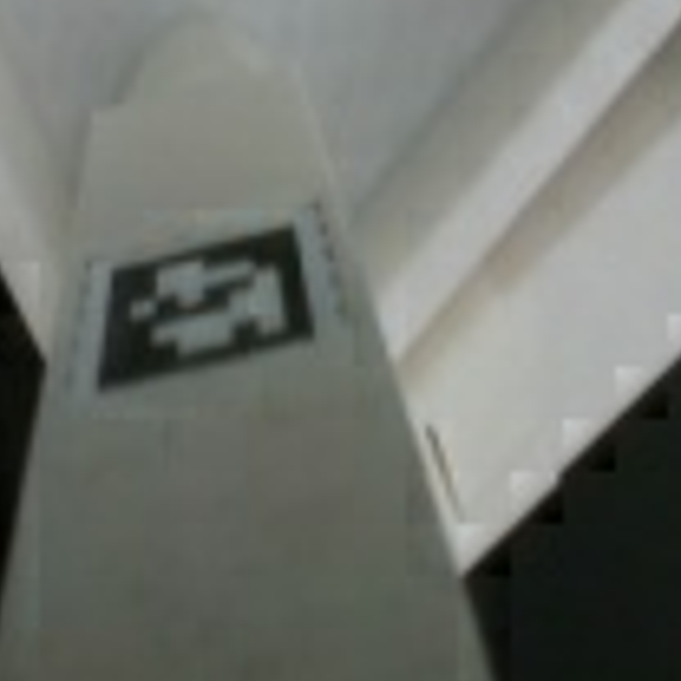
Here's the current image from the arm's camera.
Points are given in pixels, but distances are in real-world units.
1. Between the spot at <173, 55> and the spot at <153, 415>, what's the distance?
3.3in
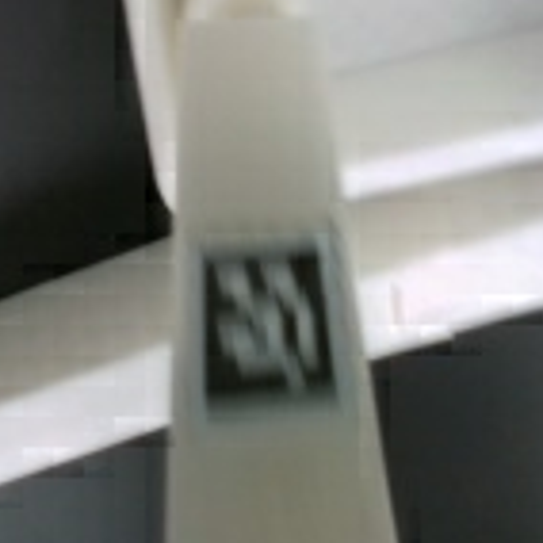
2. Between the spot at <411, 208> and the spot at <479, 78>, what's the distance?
1.0in
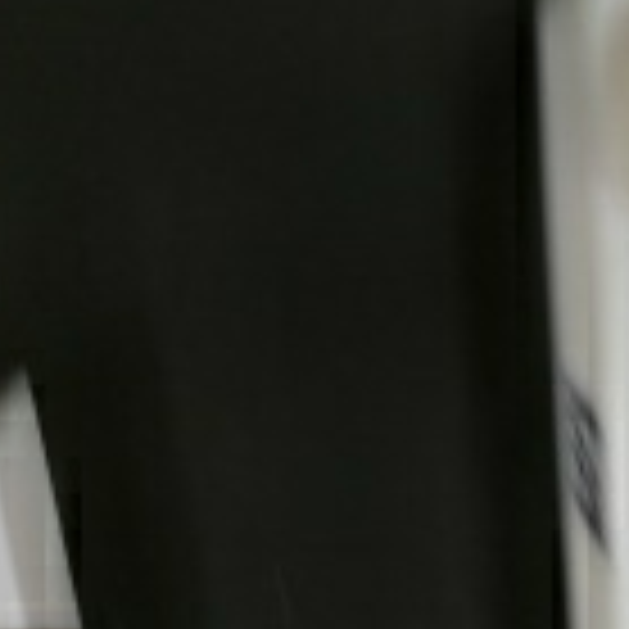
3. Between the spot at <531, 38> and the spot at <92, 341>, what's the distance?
5.0in
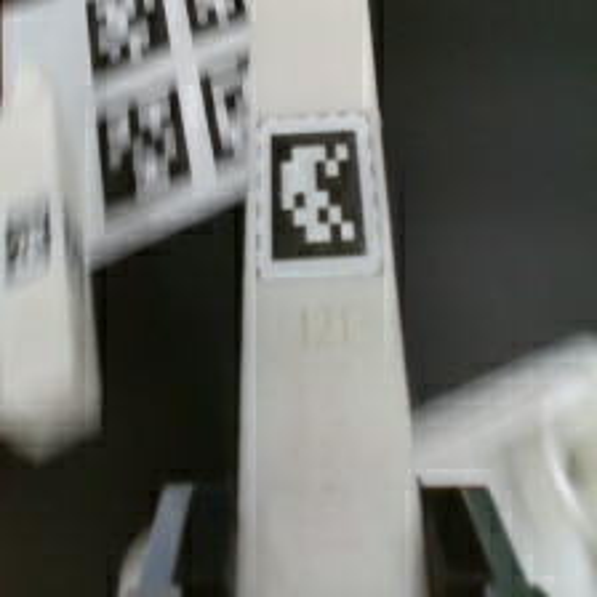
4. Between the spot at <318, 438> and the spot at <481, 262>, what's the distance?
6.8in
